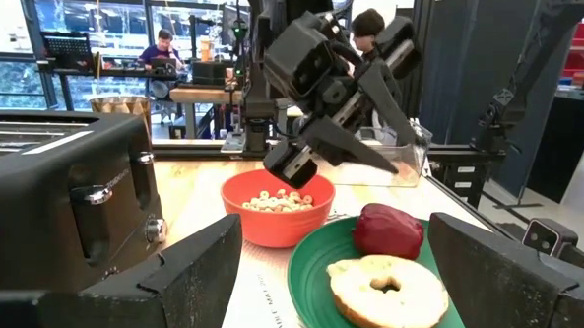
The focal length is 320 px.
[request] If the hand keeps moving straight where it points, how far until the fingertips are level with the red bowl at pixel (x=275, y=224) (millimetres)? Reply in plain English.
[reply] Depth-wise, along the approach, the red bowl at pixel (x=275, y=224) lies in front of the fingers by 224mm.
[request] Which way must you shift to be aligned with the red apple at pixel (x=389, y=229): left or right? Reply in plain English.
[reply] The side of the gripper that the red apple at pixel (x=389, y=229) is on is the right.
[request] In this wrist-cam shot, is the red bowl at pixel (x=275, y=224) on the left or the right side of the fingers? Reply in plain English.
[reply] The lateral correction needed for the red bowl at pixel (x=275, y=224) is to the left.
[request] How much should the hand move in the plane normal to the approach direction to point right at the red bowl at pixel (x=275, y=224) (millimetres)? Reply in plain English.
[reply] The in-plane displacement from the gripper axis to the red bowl at pixel (x=275, y=224) amounts to 47mm left and 122mm down.
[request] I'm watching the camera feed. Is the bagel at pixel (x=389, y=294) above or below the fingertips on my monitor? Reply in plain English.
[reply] In the image, the bagel at pixel (x=389, y=294) is below the fingertips.
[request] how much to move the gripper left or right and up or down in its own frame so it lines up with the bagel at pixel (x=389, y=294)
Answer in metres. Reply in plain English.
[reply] The alignment correction needed for the bagel at pixel (x=389, y=294) in the gripper's frame is 0.065m right and 0.149m down.
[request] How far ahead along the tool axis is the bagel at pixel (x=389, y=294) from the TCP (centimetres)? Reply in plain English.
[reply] Moving straight along its axis, the tool tip reaches the level of the bagel at pixel (x=389, y=294) after 14.0cm.
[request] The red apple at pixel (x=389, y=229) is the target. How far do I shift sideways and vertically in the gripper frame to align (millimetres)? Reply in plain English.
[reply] The in-plane displacement from the gripper axis to the red apple at pixel (x=389, y=229) amounts to 81mm right and 126mm down.
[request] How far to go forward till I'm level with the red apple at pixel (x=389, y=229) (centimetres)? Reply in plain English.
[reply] The red apple at pixel (x=389, y=229) lies ahead of the gripper tips, along the gripper axis, by 21.7cm.
